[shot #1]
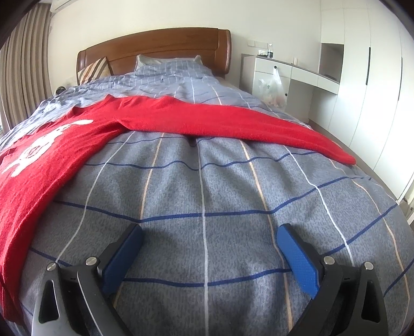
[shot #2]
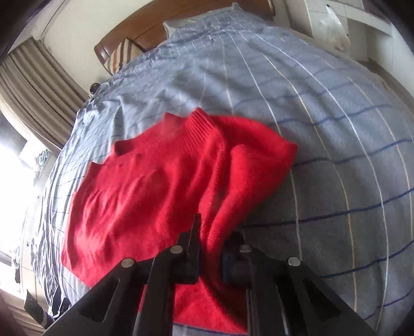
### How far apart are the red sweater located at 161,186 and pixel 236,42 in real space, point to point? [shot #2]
57.8 cm

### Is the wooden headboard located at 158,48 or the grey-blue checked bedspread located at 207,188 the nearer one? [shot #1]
the grey-blue checked bedspread

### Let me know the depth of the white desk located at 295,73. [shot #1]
128.0 cm

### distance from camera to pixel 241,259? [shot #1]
7.8 cm

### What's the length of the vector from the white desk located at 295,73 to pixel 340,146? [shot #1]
98.5 cm

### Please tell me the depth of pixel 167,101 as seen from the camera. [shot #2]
29.2 cm

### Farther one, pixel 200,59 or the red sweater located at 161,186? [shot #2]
pixel 200,59

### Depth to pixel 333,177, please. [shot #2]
10.8 cm

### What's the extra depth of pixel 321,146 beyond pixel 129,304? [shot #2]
8.1 cm

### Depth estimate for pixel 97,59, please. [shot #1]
124.0 cm

